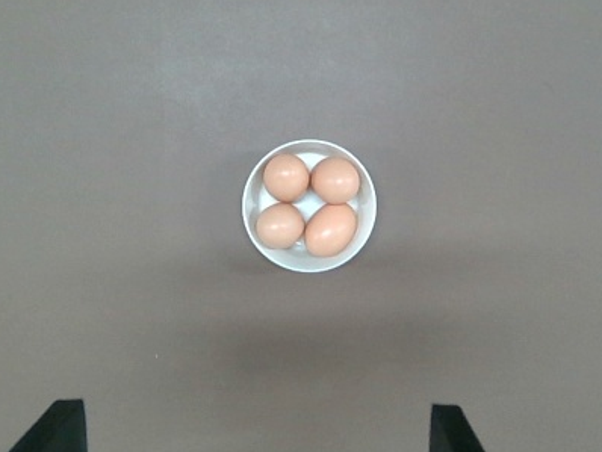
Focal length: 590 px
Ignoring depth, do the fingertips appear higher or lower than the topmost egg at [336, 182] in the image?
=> Lower
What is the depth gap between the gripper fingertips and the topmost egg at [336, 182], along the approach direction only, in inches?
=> ~14.2 inches
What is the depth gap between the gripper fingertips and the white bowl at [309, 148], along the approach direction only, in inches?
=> ~15.5 inches
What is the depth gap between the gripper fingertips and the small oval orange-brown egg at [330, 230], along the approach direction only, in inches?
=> ~14.2 inches
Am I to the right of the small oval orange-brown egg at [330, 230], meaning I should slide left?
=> No
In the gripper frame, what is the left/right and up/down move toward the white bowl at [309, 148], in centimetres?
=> Right 2.1 centimetres, up 6.6 centimetres
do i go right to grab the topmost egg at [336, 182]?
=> Yes
